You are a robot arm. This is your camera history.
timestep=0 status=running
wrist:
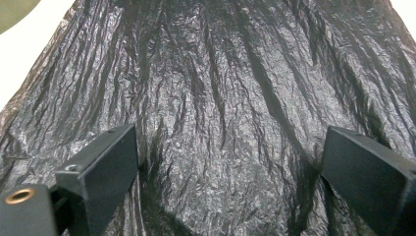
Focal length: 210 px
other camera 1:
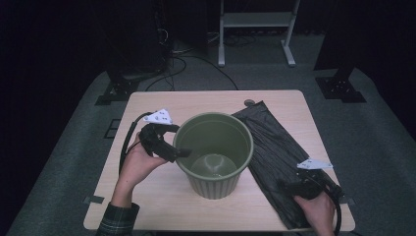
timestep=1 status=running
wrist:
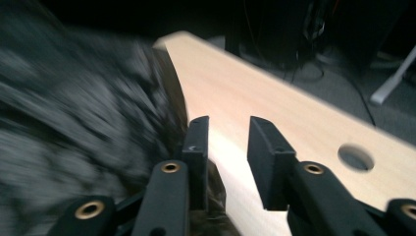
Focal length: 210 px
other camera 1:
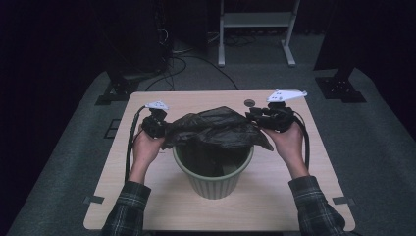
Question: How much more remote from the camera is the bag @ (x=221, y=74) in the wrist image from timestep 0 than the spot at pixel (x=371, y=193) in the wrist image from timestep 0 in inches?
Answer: 2.5

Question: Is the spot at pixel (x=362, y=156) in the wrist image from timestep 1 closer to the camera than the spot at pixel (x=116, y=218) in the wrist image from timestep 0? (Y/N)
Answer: N

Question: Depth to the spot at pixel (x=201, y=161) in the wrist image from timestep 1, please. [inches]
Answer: 3.1

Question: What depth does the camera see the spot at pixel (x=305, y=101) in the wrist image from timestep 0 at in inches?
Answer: 4.4

